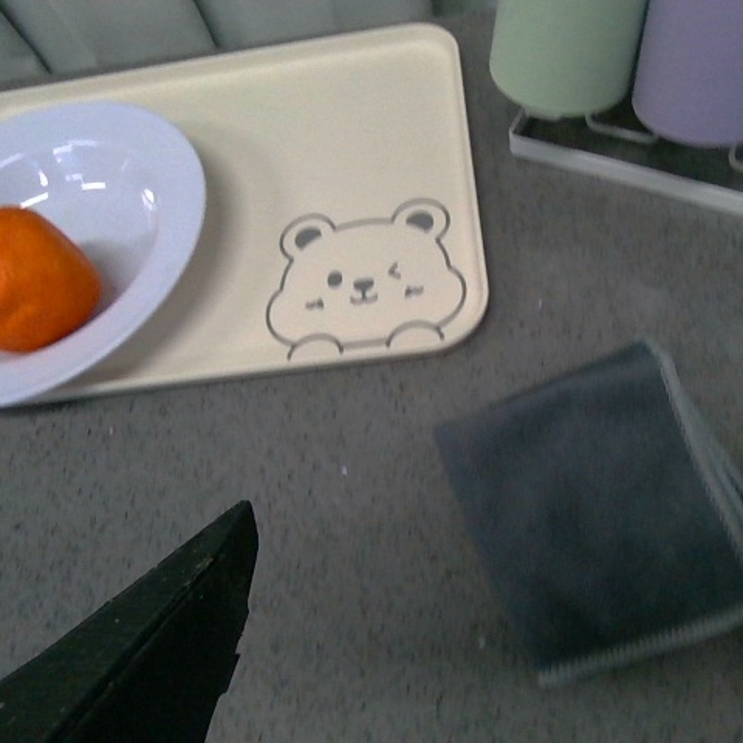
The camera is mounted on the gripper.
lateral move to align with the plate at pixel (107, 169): Left by 23.3 cm
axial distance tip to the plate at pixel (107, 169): 34.2 cm
